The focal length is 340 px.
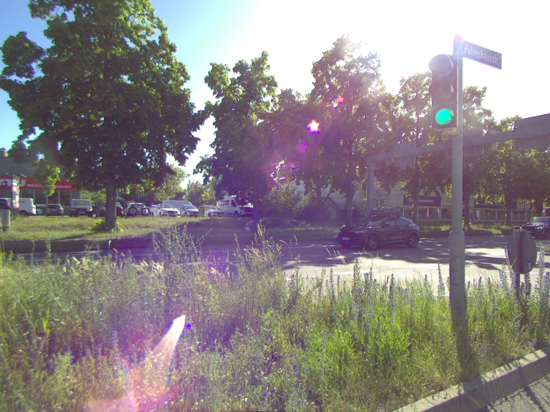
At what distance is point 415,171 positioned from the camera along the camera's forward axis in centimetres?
3707

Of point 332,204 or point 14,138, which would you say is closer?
point 14,138

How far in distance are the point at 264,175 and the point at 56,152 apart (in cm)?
1303

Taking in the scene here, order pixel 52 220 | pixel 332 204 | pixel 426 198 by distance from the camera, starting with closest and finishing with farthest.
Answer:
1. pixel 52 220
2. pixel 332 204
3. pixel 426 198

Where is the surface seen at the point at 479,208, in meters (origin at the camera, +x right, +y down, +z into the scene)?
(35.88, 0.47, 61.13)

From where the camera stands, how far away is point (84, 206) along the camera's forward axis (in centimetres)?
2731

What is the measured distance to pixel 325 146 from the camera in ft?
91.3

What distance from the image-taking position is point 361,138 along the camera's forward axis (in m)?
29.0

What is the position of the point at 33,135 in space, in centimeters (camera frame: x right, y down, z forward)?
(-1562, -439, 2134)

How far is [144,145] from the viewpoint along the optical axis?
19834mm

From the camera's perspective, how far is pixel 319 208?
38.6m

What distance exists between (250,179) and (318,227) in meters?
7.20

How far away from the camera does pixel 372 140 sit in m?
28.5

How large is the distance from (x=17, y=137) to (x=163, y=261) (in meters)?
13.1

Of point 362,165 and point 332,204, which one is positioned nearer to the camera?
point 362,165

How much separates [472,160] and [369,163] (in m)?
15.2

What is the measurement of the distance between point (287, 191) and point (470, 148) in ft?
70.3

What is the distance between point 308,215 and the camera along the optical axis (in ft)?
124

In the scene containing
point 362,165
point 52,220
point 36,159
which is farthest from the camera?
point 362,165

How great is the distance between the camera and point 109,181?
65.8ft

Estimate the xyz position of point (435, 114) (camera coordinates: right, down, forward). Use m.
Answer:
(1.86, -1.02, 4.03)

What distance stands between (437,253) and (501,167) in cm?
3516
